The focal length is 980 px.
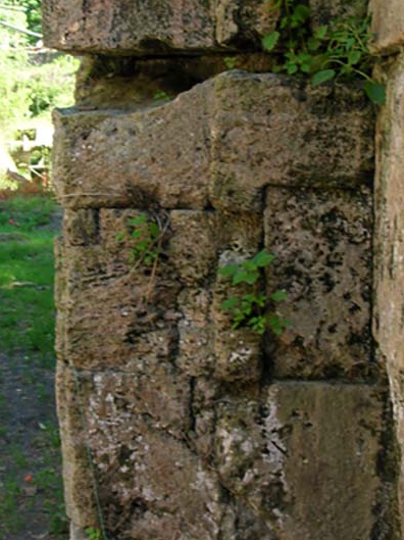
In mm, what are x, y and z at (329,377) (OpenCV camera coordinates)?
(323, 272, 2507)

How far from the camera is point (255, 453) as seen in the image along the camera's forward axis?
8.34 feet

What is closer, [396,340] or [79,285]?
[396,340]

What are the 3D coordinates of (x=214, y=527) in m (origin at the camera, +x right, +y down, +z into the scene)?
(0.03, 0.68, 2.63)

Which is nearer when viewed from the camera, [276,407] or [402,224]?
[402,224]

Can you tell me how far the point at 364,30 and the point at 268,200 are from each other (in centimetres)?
48

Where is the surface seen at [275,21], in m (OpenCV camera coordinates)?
(0.19, -0.62, 2.43)

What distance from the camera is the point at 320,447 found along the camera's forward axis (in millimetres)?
2501

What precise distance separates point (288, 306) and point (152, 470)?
59 cm

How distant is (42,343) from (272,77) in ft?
14.3

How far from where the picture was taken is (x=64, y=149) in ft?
8.51

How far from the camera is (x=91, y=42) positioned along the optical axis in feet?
8.44

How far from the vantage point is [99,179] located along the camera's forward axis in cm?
258

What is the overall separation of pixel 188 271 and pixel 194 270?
0.02m

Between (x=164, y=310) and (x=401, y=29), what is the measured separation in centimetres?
98

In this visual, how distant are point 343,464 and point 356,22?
1.10 meters

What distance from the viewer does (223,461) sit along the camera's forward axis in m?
2.57

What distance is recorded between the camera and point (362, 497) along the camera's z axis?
8.17 ft

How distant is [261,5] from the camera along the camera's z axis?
7.98 feet

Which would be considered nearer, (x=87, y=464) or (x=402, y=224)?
(x=402, y=224)

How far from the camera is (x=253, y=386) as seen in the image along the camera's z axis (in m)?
2.53
